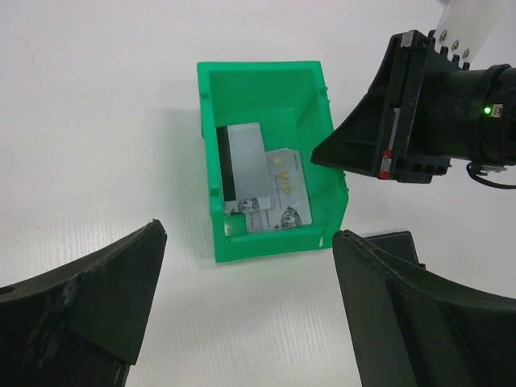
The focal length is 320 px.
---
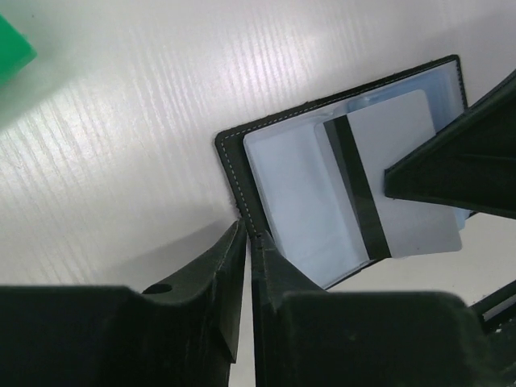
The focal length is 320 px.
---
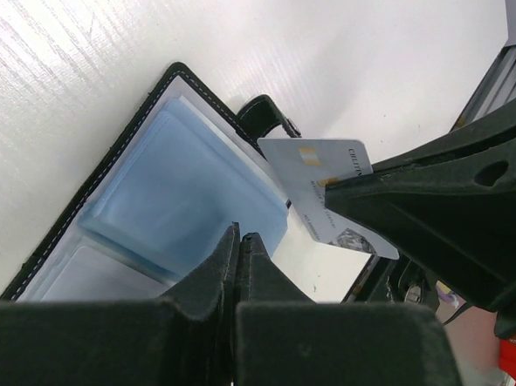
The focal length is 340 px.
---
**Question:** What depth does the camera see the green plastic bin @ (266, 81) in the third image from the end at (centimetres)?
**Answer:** 31.3 centimeters

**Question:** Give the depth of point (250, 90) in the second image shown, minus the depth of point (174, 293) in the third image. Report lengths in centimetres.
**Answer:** 7.5 centimeters

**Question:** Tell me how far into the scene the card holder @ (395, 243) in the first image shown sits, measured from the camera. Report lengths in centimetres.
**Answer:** 37.4 centimeters

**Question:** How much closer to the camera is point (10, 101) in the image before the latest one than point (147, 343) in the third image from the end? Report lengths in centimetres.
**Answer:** 16.0 centimeters

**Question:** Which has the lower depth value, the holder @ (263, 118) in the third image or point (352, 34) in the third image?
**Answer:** the holder @ (263, 118) in the third image

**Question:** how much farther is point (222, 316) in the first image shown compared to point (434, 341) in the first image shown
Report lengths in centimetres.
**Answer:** 24.7 centimeters

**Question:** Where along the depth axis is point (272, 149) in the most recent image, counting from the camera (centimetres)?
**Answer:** 16.8 centimeters

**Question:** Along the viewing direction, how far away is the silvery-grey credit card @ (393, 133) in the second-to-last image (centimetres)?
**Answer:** 15.7 centimeters

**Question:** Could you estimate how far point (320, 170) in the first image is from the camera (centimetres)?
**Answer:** 31.3 centimeters

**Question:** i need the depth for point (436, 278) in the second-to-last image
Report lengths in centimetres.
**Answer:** 21.4 centimeters

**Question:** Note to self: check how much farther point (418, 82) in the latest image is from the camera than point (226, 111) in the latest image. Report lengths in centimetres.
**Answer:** 12.7 centimeters

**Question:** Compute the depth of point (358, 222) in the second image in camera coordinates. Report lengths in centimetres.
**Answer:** 18.0 centimeters

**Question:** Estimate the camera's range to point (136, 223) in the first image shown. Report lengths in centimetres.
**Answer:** 31.1 centimeters

